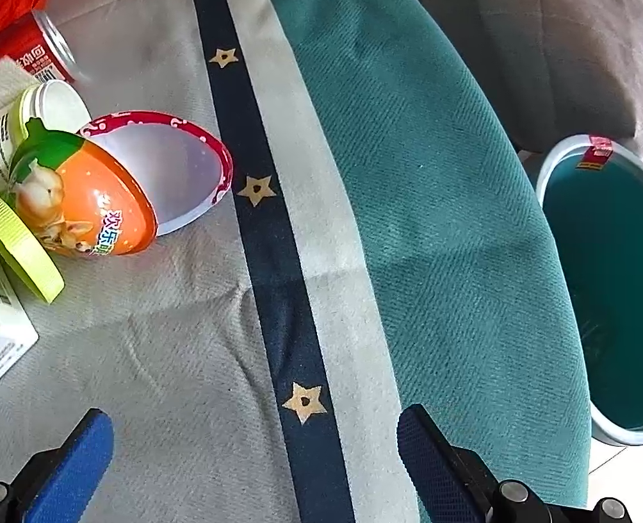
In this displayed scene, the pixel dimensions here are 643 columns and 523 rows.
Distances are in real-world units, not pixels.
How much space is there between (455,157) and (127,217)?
0.485 feet

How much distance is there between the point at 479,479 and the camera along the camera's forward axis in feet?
0.25

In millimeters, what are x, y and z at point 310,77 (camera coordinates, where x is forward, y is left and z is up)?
(189, 3, 95)

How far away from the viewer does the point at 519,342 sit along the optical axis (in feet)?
0.51

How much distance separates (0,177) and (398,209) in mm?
171

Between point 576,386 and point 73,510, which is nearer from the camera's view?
point 73,510

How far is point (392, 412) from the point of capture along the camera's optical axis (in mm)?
143

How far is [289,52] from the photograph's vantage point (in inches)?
7.67

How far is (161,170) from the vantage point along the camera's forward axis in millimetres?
150

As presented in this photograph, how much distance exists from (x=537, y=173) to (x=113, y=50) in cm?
28.5

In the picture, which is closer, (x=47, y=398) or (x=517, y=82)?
(x=47, y=398)

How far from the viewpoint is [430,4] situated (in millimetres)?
413

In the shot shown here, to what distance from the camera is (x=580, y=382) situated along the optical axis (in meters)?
0.15

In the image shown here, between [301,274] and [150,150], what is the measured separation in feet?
0.26

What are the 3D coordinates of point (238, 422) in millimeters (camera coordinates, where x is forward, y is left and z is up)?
(139, 31, -61)

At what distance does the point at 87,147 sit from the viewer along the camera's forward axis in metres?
0.12

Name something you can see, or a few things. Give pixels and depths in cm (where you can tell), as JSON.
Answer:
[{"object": "grey cloth", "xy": [166, 407], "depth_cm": 13.9}, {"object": "teal bin", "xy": [627, 292]}, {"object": "red can", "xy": [38, 55], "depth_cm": 14.4}, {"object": "orange toy egg", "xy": [95, 202], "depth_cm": 12.6}]

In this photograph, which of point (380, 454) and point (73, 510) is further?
point (380, 454)
